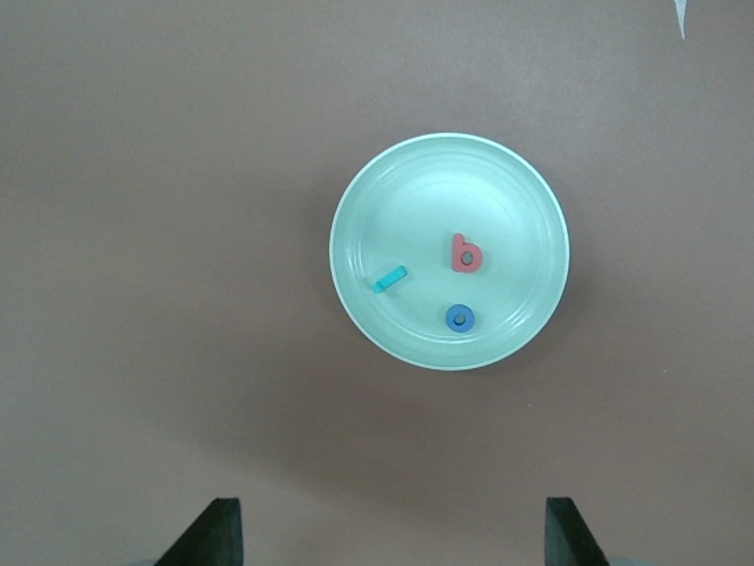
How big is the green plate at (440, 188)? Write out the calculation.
True size: about 19.7 cm
Edges: (396, 145), (502, 358)
Size in the image = sqrt((502 - 396)^2 + (358 - 145)^2) = 238 px
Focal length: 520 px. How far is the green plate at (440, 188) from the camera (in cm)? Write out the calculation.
Depth = focal length * true size / size in the image = 520 * 19.7 / 238 = 43.0 cm
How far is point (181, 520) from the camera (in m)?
0.572
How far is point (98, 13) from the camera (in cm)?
41.8
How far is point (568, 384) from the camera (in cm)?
47.3
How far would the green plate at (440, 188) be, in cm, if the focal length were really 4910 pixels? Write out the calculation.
Depth = focal length * true size / size in the image = 4910 * 19.7 / 238 = 406.4 cm
